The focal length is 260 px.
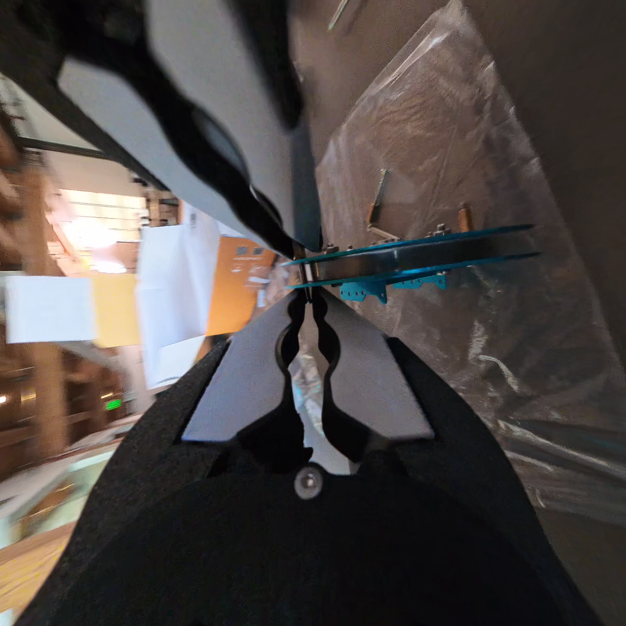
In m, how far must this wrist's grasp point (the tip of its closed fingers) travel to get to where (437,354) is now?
0.108

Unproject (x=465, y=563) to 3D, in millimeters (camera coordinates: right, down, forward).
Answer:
(24, 40, 42)

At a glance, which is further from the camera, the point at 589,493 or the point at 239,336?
the point at 589,493

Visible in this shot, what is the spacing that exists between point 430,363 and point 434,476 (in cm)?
15.4

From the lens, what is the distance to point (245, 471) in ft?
0.183

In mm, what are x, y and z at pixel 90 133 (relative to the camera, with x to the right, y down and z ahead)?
(-78, -63, 92)

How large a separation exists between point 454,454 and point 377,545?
2.8 cm

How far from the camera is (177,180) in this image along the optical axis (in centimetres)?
10.1

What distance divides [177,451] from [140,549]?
0.063ft

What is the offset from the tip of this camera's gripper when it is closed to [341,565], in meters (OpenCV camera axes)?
(0.005, 0.054, -0.111)

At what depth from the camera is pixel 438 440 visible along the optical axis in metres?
0.063

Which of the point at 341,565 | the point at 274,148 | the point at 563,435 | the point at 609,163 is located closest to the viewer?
the point at 341,565

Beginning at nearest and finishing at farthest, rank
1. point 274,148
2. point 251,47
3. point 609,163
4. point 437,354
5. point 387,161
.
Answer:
point 251,47 < point 274,148 < point 609,163 < point 437,354 < point 387,161

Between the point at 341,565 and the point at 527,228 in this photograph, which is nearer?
the point at 341,565

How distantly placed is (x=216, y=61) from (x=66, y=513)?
16.352ft

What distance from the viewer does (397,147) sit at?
202mm

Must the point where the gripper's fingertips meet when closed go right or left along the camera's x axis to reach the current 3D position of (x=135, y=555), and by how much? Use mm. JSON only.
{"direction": "left", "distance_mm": 29}

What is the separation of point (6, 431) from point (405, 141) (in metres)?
6.624

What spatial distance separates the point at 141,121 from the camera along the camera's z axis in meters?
0.084

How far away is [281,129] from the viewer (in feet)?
0.252

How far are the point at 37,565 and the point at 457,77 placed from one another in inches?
116.89

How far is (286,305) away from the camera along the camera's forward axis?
113 millimetres

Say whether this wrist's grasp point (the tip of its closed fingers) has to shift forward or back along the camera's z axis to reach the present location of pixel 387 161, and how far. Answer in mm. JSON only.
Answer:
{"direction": "forward", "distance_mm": 58}

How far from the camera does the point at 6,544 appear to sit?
2.589 metres

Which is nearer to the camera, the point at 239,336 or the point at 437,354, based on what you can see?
the point at 239,336

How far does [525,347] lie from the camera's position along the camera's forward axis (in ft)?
0.476

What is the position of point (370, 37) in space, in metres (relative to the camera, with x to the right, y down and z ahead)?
(0.046, -0.224, 0.213)
